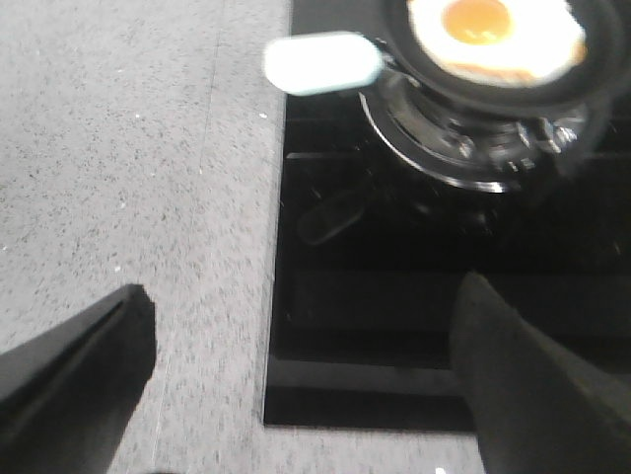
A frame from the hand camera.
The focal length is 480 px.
### In terms of depth, which comes first from the camera: the fried egg at (492, 35) or the spot at pixel (34, 37)?
the fried egg at (492, 35)

### Is it the spot at pixel (129, 139) or the hob at (370, 316) that's farther from the camera?
the spot at pixel (129, 139)

### Determine whether the spot at pixel (130, 24) or the spot at pixel (317, 225) is closer to the camera.
the spot at pixel (317, 225)

